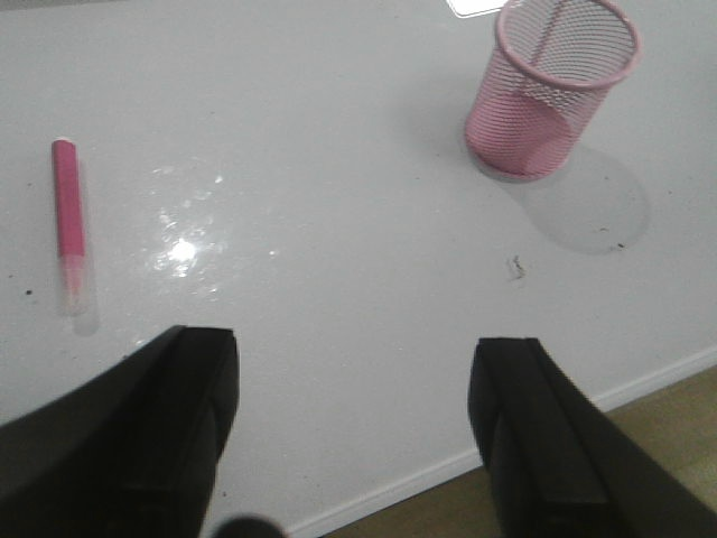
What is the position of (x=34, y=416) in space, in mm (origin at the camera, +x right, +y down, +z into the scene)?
(-46, 25, 79)

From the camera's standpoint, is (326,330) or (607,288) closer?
(326,330)

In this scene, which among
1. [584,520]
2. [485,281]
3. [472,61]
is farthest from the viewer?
[472,61]

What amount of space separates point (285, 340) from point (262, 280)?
43mm

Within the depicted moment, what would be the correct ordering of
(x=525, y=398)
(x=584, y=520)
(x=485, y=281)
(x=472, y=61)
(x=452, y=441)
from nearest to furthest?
(x=584, y=520) → (x=525, y=398) → (x=452, y=441) → (x=485, y=281) → (x=472, y=61)

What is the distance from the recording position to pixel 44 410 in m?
0.081

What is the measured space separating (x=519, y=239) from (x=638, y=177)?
11.0 cm

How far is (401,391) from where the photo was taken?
1.072 ft

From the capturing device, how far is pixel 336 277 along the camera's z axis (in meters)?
0.360

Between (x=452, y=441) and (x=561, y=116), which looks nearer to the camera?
(x=452, y=441)

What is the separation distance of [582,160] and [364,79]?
18.0cm

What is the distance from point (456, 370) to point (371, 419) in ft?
0.196

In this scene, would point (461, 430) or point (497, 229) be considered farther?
point (497, 229)

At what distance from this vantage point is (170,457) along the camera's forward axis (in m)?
0.079

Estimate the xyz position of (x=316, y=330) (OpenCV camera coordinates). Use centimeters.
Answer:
(-2.7, 5.4, 34.2)

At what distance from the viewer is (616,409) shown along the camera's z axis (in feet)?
1.075

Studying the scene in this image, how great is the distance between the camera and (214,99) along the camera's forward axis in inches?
16.81

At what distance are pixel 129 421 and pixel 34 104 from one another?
0.416 meters

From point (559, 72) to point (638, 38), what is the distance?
63 millimetres

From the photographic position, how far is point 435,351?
339 millimetres

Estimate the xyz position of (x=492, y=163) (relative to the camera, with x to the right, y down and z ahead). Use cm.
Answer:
(9.7, -5.9, 40.1)

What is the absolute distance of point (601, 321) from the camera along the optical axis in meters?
0.354

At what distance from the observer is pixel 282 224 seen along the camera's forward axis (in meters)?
0.377
